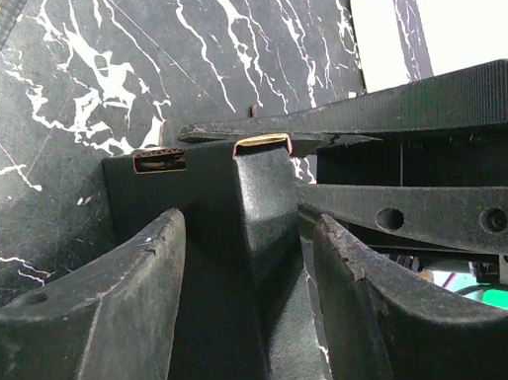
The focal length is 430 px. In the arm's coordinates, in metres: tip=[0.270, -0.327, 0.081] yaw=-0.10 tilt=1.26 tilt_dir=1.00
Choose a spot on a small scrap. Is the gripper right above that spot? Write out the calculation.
Small scrap: pixel (2, 23)
Where the gripper would land: (248, 218)
Offset right in the image: about -0.058 m
Offset up in the image: about 0.068 m
Image right, in the arm's axes = (cos(yaw), sin(yaw)) = (cos(-0.10), sin(-0.10)) = (0.995, -0.100)
Image up, in the arm's axes = (-sin(yaw), cos(yaw)) = (0.100, 0.995)
Move = offset right * image right + offset up * image up = -0.058 * (0.995, -0.100) + 0.068 * (0.100, 0.995) = (-0.051, 0.073) m
Goal = tip + move = (0.270, -0.327) + (-0.051, 0.073) = (0.219, -0.254) m
Length of the move = sqrt((-0.051)^2 + 0.073^2) = 0.089 m
Lined up (within 0.02 m)? 0.089 >= 0.02, so no
